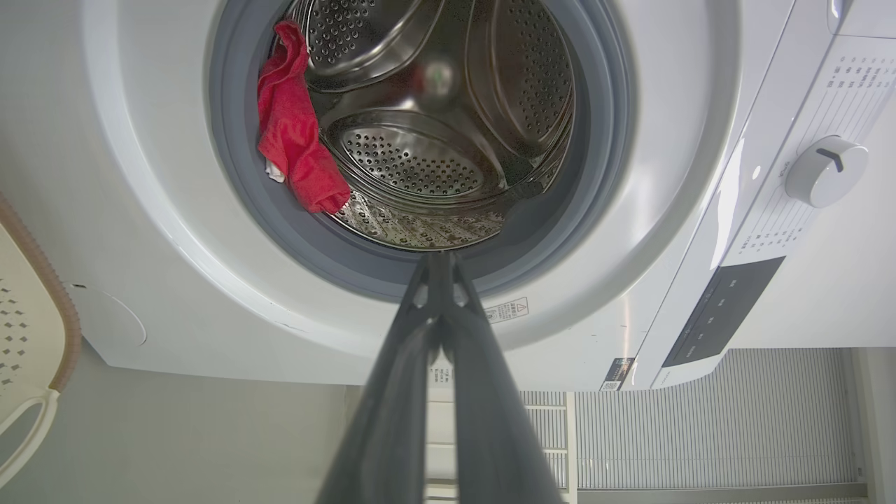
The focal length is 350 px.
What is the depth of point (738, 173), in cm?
27.9
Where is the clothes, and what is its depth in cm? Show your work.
Pixel: (293, 134)
Edges: (270, 57), (317, 212)
Size in pixels = sqrt((317 - 270)**2 + (212 - 57)**2) = 162 px
Real size ~ 15.3 cm
Depth = focal length * real size / size in pixels = 350 * 15.3 / 162 = 33.1 cm
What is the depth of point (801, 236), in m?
0.330
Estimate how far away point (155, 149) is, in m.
0.302
